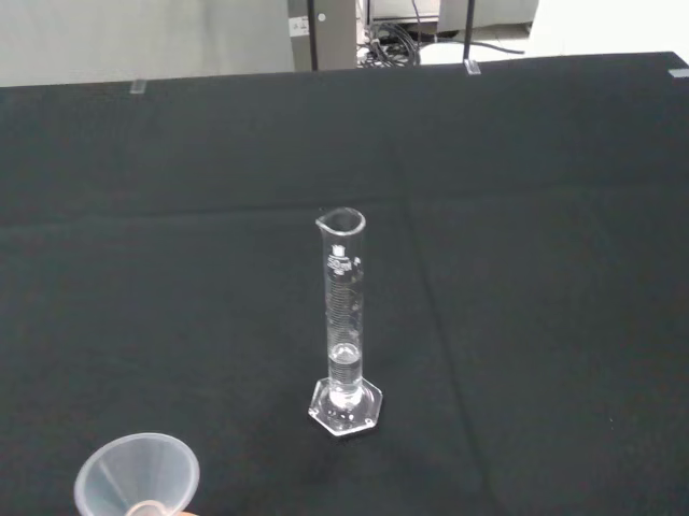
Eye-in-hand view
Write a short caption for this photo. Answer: Glass measuring cylinder on a black cloth near a plastic funnel.
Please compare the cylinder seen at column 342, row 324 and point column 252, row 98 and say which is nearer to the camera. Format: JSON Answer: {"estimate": "cylinder seen at column 342, row 324"}
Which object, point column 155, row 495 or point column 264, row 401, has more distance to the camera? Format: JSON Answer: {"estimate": "point column 264, row 401"}
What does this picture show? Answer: A clear graduated cylinder holding some clear liquid stands on a black cloth, with a translucent funnel at the bottom left and some cables in the background.
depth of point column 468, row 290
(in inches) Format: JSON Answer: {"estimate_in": 25.4}
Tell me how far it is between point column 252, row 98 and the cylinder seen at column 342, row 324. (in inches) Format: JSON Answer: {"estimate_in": 22.4}
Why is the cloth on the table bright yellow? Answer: It isn't yellow; it's black.
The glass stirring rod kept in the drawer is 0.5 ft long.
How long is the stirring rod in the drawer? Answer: The stirring rod is 0.5 ft long.
